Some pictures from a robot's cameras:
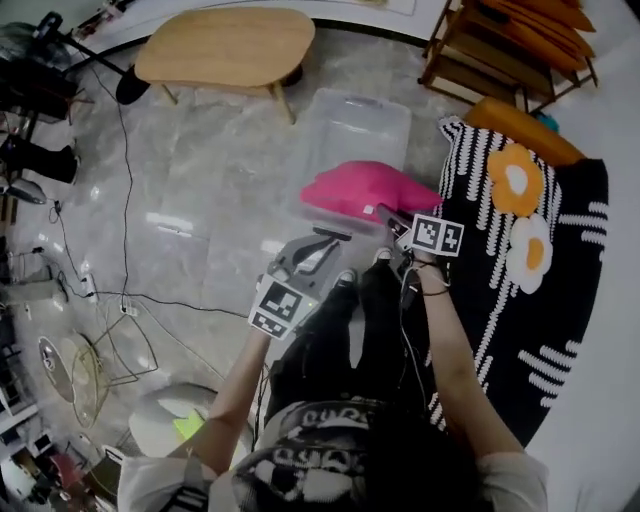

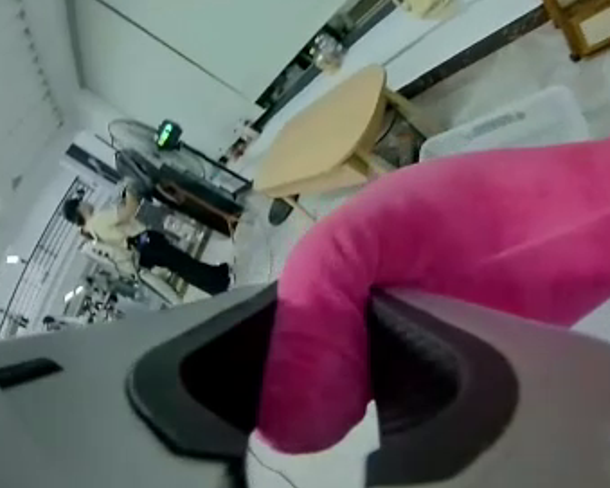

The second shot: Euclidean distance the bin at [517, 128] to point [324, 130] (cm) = 67.9
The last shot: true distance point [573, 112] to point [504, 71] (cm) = 68.4
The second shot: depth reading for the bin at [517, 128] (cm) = 53.9
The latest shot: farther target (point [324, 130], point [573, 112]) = point [324, 130]
